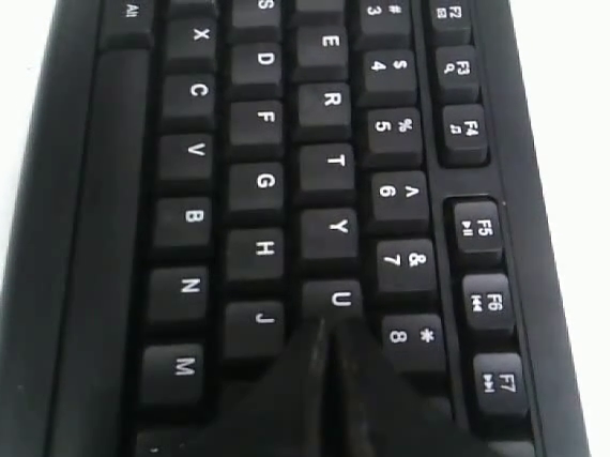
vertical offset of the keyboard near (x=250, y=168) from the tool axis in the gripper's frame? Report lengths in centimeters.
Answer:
Move 4.1 centimeters up.
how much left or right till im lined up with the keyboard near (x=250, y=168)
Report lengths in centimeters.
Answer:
2.1 centimeters left, roughly.
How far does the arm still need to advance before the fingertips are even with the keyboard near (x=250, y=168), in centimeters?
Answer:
About 4.0 centimeters, forward only.
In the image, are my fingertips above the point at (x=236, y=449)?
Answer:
Yes.
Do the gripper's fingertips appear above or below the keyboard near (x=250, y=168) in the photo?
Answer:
The gripper's fingertips appear below the keyboard near (x=250, y=168) in the photo.
